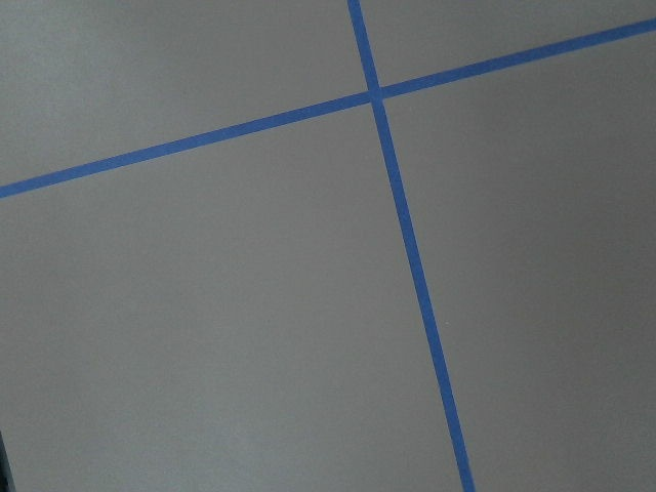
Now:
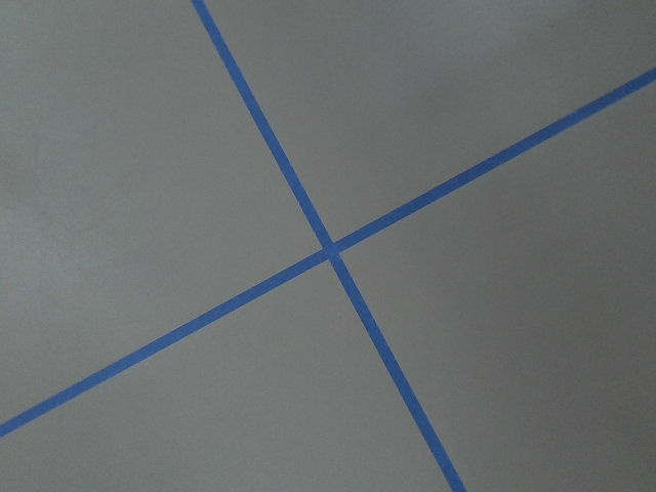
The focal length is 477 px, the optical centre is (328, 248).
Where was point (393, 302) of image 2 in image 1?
[421, 161]
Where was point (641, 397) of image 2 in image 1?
[622, 304]
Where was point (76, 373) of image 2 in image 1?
[95, 152]
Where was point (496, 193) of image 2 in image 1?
[553, 80]
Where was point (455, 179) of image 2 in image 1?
[518, 55]
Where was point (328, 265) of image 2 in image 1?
[368, 107]
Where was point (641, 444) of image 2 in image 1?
[608, 345]
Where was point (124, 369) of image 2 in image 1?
[144, 160]
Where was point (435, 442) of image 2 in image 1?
[423, 298]
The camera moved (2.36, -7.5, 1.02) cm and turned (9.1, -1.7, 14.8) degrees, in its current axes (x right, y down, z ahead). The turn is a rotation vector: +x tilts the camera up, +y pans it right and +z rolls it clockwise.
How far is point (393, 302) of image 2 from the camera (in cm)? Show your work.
In image 1: (421, 161)
Lens distortion: small
Without the rotation = (421, 161) rotated by (-9.1, 1.7, -14.8) degrees = (418, 214)
Disparity in y = 214 - 302 = -88 px
Pixels from centre = 214 - 248 = -34 px
Depth = (focal length * move down - pixels from centre * move ahead) / disparity = (477 * (-7.5) - (-34) * 1.02) / (-88) = (-3577.5 - (-34.68)) / (-88) = -3542.82 / (-88) = 40.3 cm
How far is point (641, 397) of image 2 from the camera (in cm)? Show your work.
In image 1: (622, 304)
Lens distortion: small
Without the rotation = (622, 304) rotated by (-9.1, 1.7, -14.8) degrees = (662, 301)
Disparity in y = 301 - 397 = -96 px
Pixels from centre = 301 - 248 = 53 px
Depth = (focal length * move down - pixels from centre * move ahead) / disparity = (477 * (-7.5) - 53 * 1.02) / (-96) = (-3577.5 - 54.06) / (-96) = -3631.56 / (-96) = 37.8 cm
